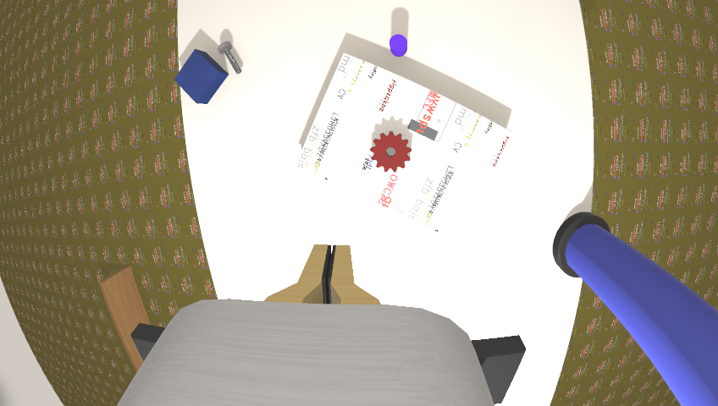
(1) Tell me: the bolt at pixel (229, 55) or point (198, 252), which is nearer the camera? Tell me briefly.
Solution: The nearer one is the bolt at pixel (229, 55).
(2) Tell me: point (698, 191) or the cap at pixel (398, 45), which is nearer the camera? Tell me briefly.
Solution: The nearer one is the cap at pixel (398, 45).
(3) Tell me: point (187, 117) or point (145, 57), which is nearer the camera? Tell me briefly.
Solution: The nearer one is point (187, 117).
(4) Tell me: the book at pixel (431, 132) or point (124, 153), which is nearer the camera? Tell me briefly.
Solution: The nearer one is the book at pixel (431, 132).
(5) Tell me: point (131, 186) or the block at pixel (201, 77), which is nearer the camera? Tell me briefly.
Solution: The nearer one is the block at pixel (201, 77).
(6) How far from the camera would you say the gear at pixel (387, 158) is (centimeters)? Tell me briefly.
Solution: 35.5 centimetres.
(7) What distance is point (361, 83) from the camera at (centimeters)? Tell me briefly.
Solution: Approximately 35.3 centimetres.
